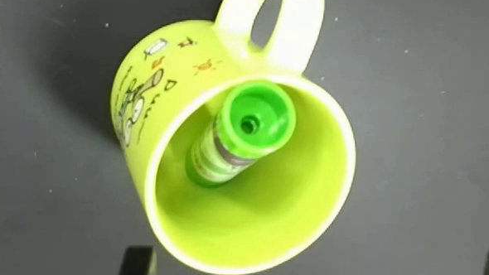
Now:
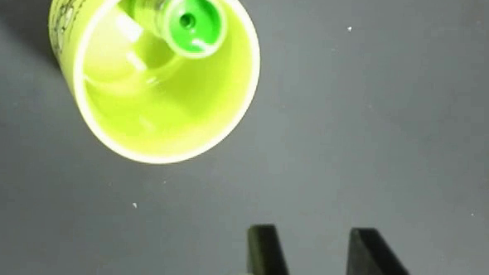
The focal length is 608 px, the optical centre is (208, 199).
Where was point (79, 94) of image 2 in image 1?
[149, 201]
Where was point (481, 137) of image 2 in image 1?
out of view
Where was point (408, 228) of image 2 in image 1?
out of view
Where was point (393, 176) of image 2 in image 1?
[479, 245]
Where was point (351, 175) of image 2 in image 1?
[432, 245]
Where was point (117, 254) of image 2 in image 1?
out of view
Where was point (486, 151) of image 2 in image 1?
out of view
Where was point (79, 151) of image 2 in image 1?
[141, 226]
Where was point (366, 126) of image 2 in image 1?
[453, 194]
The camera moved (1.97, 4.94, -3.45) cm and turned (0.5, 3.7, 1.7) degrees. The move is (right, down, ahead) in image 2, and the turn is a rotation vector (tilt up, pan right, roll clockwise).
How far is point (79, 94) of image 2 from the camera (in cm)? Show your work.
In image 1: (149, 201)
Lens distortion: small
Without the rotation = (149, 201) rotated by (-0.5, -3.7, -1.7) degrees = (109, 209)
Shift in y = 209 - 94 = 115 px
Pixels from centre = 209 - 199 = 10 px
Depth = (focal length * move down - pixels from centre * move ahead) / shift = (608 * 4.94 - 10 * (-3.45)) / 115 = (3003.52 - (-34.5)) / 115 = 3038.02 / 115 = 26.4 cm
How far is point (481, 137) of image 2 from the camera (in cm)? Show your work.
In image 1: out of view, so can't triangulate
Estimated depth ≈ 49.1 cm
